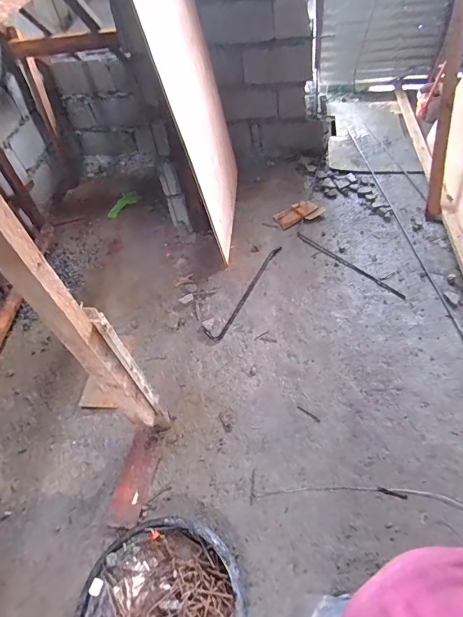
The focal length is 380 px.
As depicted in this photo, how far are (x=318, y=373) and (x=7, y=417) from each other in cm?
134.7

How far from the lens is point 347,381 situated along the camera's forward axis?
159.8 cm

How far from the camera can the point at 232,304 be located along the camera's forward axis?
6.183ft

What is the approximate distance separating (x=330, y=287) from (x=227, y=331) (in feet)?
1.85

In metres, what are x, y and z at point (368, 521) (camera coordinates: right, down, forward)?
(0.456, 0.708, 1.282)

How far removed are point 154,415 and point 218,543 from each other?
458mm

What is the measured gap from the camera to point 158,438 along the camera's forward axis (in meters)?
1.52

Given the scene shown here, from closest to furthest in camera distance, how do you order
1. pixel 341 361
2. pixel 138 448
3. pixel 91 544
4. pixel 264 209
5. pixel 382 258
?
1. pixel 91 544
2. pixel 138 448
3. pixel 341 361
4. pixel 382 258
5. pixel 264 209

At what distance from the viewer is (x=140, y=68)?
1.54 metres

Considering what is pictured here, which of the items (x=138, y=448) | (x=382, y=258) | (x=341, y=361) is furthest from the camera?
(x=382, y=258)

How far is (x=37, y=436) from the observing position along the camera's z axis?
5.243 ft

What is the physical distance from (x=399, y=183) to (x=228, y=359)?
1.61 metres

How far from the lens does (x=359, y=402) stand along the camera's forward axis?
1.54 meters

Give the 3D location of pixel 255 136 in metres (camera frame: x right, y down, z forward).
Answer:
(0.168, -1.176, 2.582)

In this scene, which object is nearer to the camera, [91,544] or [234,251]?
[91,544]

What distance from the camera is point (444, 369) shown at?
5.189 ft

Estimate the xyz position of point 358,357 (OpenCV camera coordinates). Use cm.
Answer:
(55.6, 21.3, 165.9)

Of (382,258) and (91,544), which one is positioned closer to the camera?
(91,544)

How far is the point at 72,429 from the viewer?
159.2 centimetres

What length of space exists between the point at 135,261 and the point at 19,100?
117.0 cm

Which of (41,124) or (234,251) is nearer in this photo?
(234,251)

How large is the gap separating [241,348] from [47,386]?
0.89m

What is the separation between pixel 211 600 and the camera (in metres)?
1.17
